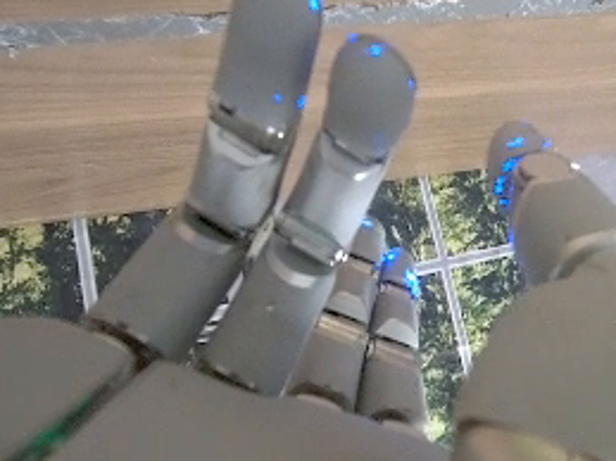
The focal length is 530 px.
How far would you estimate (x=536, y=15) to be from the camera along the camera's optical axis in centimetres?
31.0

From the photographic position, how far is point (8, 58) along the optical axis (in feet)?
1.020

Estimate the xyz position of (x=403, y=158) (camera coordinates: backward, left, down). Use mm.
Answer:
(-498, -92, -63)

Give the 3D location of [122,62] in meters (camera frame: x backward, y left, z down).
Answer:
(-0.323, 0.094, -0.082)

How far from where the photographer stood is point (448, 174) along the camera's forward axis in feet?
1.809

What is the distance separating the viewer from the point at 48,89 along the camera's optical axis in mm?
338

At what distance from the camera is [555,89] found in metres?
0.400

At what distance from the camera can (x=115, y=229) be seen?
543mm

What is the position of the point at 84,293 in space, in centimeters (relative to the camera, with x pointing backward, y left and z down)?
(-53.3, 19.3, 5.5)

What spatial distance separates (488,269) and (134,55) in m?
0.369

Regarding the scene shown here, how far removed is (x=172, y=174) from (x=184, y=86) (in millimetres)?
127

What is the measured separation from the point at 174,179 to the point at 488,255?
305mm

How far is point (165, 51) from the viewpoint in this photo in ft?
1.034

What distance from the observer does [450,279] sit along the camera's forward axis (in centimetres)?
52.7

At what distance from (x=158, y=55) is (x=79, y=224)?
270mm

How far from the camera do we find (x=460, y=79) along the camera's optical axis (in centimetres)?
37.5
